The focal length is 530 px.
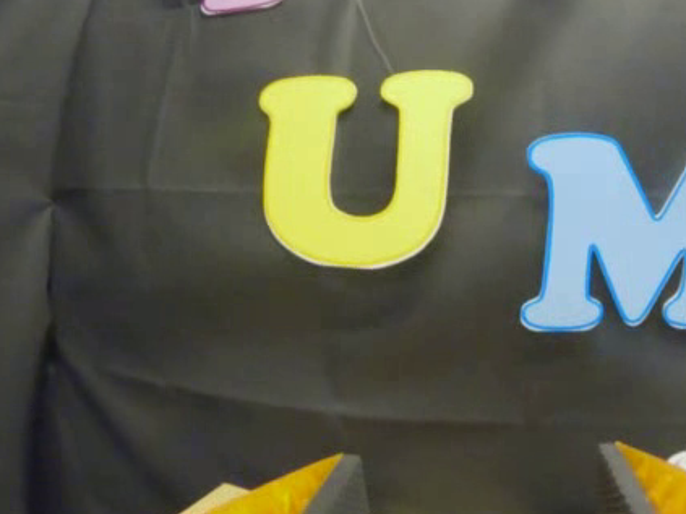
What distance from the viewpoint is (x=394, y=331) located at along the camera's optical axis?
2.493ft

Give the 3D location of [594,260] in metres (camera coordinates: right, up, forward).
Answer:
(0.348, -0.008, 0.662)

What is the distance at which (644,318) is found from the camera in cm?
64.0

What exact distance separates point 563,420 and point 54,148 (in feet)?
3.700

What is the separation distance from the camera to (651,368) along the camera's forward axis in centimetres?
63.9

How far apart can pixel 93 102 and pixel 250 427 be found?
30.14 inches

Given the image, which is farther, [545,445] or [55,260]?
[55,260]

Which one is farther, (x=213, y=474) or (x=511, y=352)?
(x=213, y=474)

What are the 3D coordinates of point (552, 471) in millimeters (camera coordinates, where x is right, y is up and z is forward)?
(301, -386, 694)

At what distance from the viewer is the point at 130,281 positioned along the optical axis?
0.911 m

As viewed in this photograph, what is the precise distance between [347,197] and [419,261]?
6.31 inches

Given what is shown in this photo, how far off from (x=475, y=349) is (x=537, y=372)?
9.8cm

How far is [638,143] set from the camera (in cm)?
63.3

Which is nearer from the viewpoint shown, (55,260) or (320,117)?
(320,117)

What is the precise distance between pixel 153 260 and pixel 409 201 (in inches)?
18.69

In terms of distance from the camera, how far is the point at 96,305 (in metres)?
0.940

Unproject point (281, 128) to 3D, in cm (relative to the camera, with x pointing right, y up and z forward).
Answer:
(-10.5, 22.7, 80.4)

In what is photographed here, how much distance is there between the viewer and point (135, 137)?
2.976 ft

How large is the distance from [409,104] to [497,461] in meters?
0.635

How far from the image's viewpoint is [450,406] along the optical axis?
2.414 feet

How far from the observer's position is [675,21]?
59.6cm
